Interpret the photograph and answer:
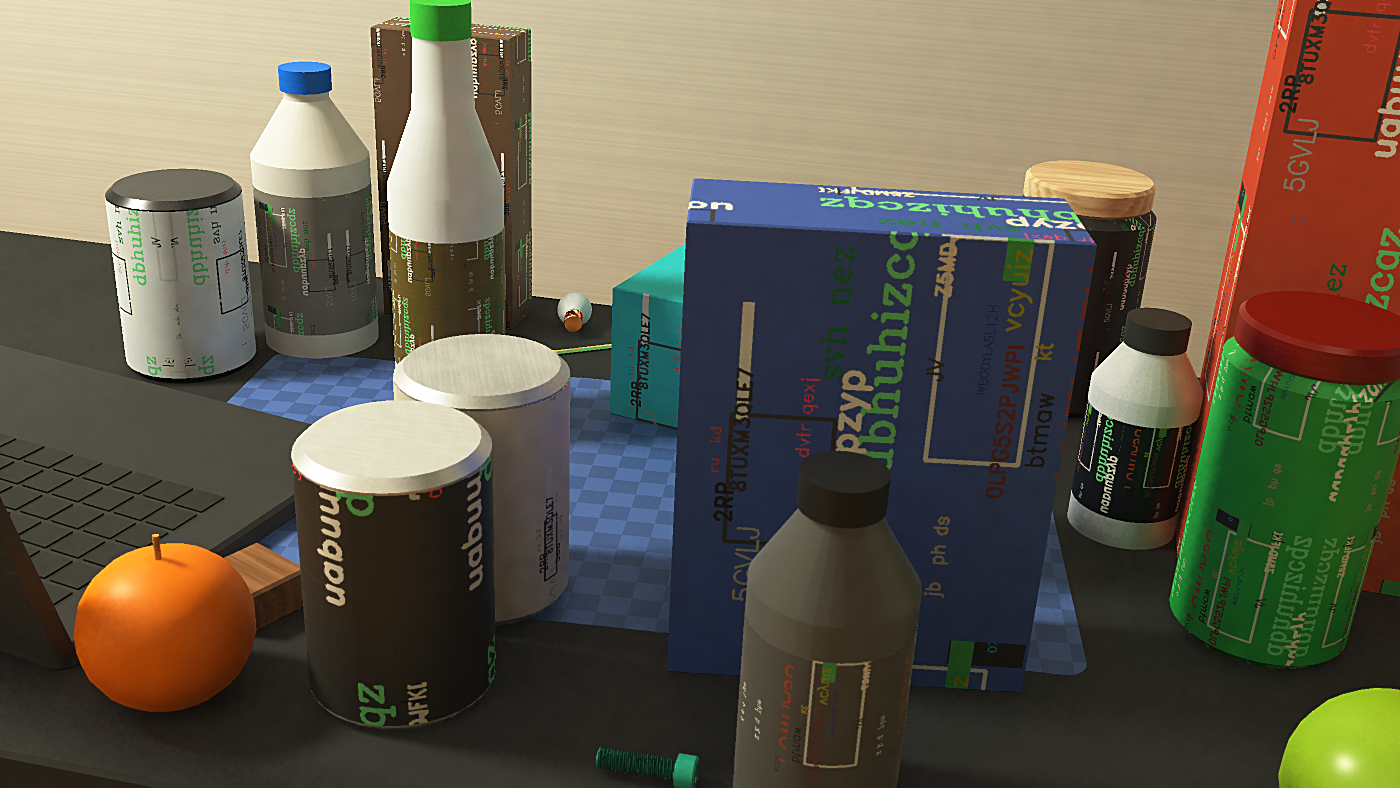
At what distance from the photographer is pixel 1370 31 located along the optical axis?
583 mm

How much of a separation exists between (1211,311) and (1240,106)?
0.521ft

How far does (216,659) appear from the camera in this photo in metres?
0.54

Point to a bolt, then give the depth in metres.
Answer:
(652, 766), 0.525 metres

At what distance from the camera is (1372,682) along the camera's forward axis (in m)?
0.61

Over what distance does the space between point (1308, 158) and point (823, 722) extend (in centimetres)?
33.2

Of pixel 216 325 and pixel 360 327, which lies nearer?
pixel 216 325

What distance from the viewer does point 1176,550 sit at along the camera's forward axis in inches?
27.76

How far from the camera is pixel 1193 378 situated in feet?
2.24

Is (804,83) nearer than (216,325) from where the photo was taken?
No

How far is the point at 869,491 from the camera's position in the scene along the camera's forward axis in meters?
0.46

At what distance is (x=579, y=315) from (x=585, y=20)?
31.2 centimetres

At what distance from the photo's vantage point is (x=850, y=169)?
3.658 ft

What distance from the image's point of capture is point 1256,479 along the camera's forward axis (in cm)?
58.3

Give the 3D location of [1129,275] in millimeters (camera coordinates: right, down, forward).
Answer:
(243, -67, 806)

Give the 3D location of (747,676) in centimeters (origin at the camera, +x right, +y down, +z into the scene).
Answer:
(1.6, 9.7, 49.0)

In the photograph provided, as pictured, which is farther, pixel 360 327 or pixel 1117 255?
pixel 360 327

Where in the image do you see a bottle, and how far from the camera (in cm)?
(828,637), 46.0 cm

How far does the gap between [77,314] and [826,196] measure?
58.4 centimetres
